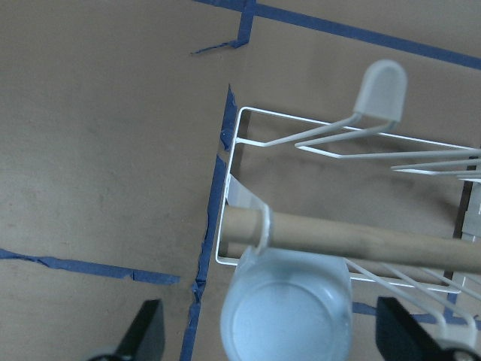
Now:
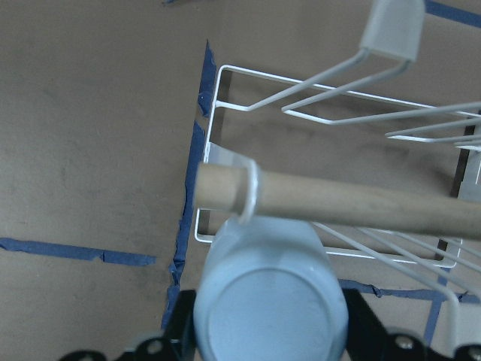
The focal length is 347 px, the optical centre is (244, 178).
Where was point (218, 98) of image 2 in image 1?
[238, 135]
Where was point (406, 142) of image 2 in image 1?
[411, 174]
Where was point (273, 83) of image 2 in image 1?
[288, 121]
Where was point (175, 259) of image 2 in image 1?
[197, 279]
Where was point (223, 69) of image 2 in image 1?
[243, 110]
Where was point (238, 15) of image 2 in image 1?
[257, 62]
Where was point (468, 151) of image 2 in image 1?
[471, 183]
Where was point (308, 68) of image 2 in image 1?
[319, 108]
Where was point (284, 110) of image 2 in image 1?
[297, 145]
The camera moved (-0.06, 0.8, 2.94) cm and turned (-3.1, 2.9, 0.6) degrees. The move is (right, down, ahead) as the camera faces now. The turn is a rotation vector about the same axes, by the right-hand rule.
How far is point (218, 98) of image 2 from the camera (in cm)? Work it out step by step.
Same point in image 1: (238, 135)
Lens distortion: small
Without the rotation = (238, 135) rotated by (3.1, -2.9, -0.6) degrees = (220, 116)
Parallax in y = 116 − 98 = 18 px
Pixels from centre = 116 − 178 = -62 px
Depth = (focal length × move down − pixels from centre × move ahead) ÷ parallax = (347 × 0.8 − (-62) × 2.94) ÷ 18 = (277.6 − (-182.28)) ÷ 18 = 459.88 ÷ 18 = 25.5 cm
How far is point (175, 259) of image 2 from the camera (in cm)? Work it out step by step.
Same point in image 1: (197, 279)
Lens distortion: small
Without the rotation = (197, 279) rotated by (3.1, -2.9, -0.6) degrees = (181, 260)
Parallax in x = 181 − 175 = 6 px, too small to triangulate
Estimated depth ≈ 27.7 cm
